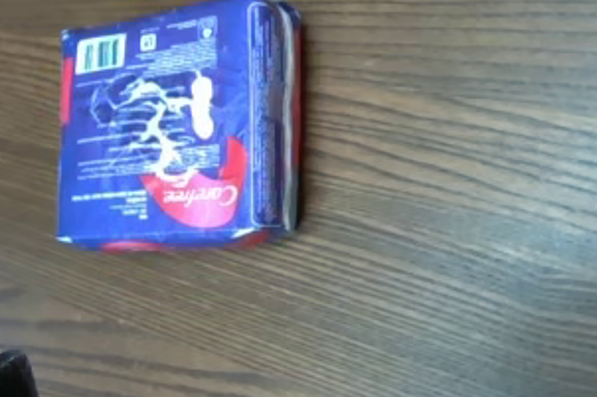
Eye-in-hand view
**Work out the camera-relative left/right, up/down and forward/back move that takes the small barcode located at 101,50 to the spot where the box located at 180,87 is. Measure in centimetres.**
Right by 4.8 cm, then down by 2.2 cm, then back by 2.3 cm

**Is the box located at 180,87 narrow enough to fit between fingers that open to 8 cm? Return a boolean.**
False

